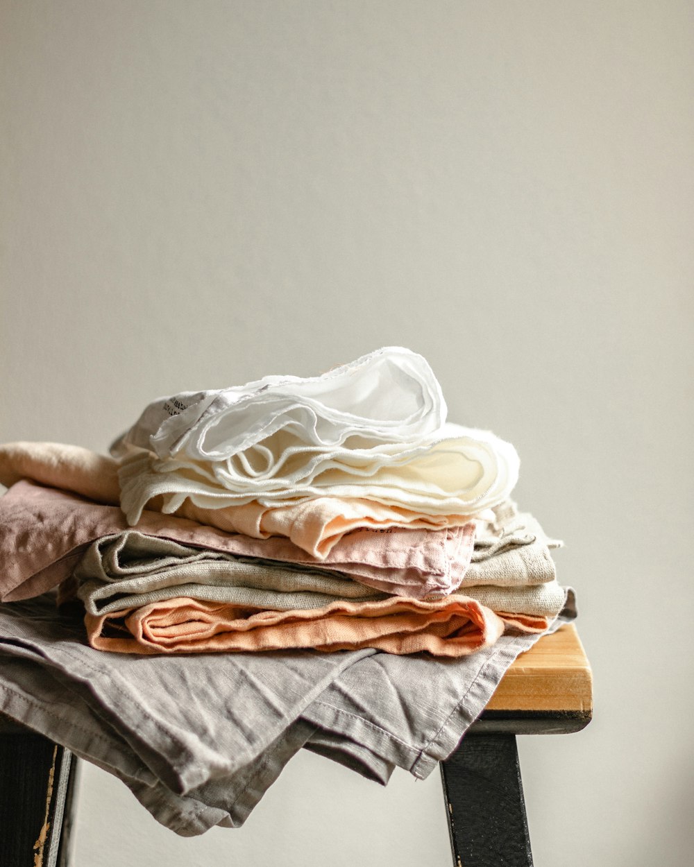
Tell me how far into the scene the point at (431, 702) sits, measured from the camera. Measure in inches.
I'd estimate 24.3 in.
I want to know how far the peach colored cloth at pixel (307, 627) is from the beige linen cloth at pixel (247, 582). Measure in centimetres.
4.2 cm or so.
